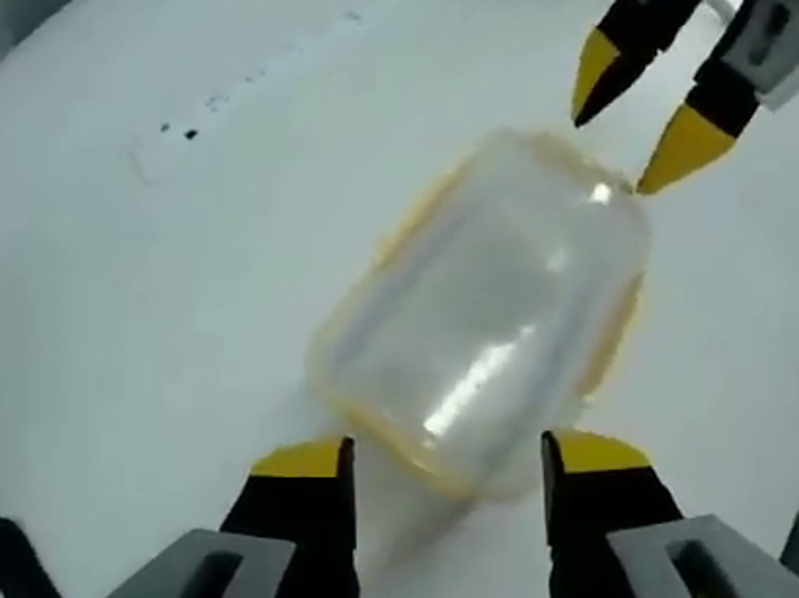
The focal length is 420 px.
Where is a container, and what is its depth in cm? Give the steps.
Position in the image: (480, 332)
Endpoints: (392, 237), (598, 381)
Span in pixels = √((598 - 392)² + (381 - 237)²) = 251 px
Actual span ≈ 16.1 cm
Distance from the camera = focal length × actual span / span in pixels = 420 × 16.1 / 251 = 26.9 cm
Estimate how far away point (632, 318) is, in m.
0.261
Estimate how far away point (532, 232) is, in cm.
28.4
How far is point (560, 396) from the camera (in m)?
0.231
